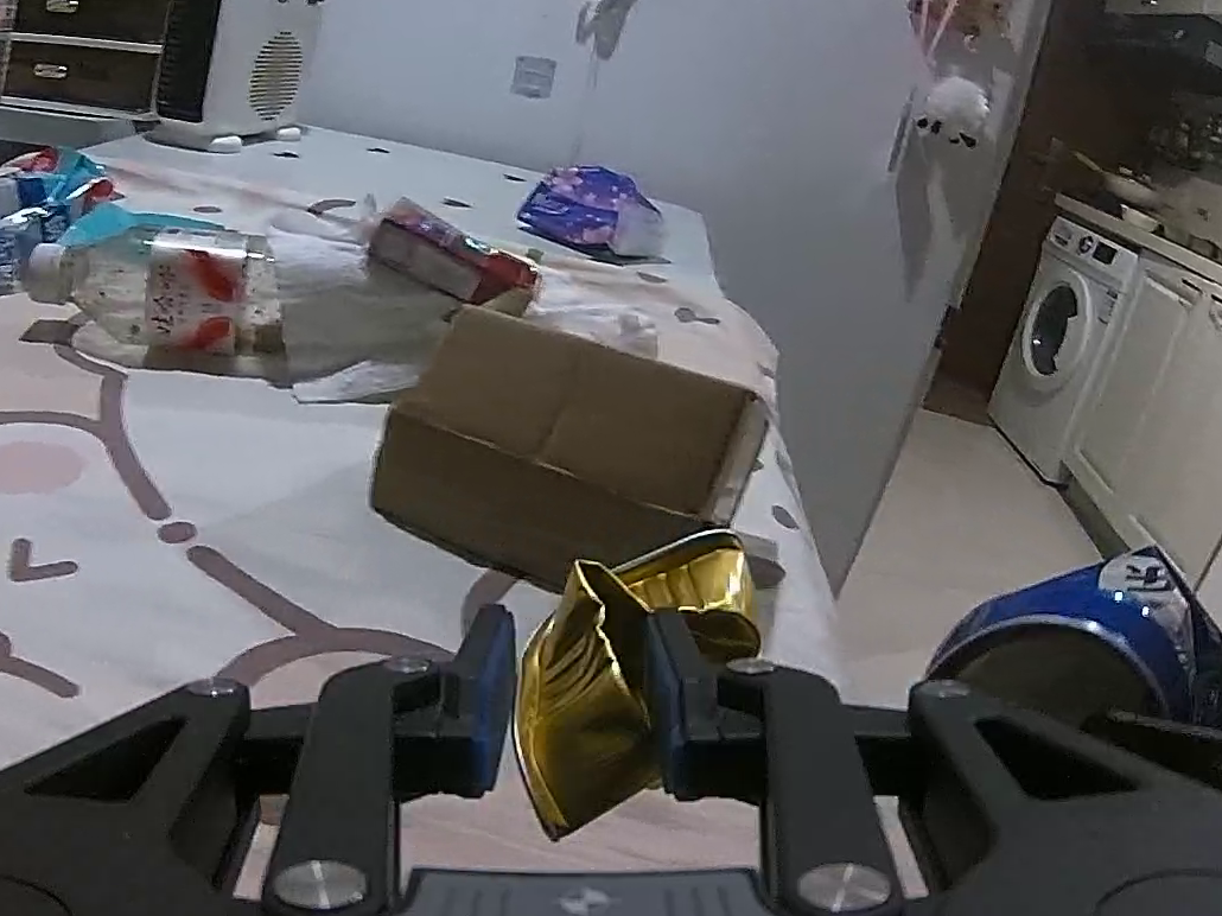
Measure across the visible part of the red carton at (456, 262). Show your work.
True span: about 8.9 cm
Opposite edges: (377, 223), (532, 301)
Span in the image = sqrt((532 - 377)^2 + (301 - 223)^2) = 174 px
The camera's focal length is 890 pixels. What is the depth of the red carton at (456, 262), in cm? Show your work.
Distance from the camera = focal length * true span / span in the image = 890 * 8.9 / 174 = 45.5 cm
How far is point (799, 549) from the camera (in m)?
0.391
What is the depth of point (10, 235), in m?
0.441
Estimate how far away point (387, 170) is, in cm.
100.2
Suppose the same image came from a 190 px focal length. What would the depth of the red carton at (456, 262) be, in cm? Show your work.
Distance from the camera = focal length * true span / span in the image = 190 * 8.9 / 174 = 9.7 cm
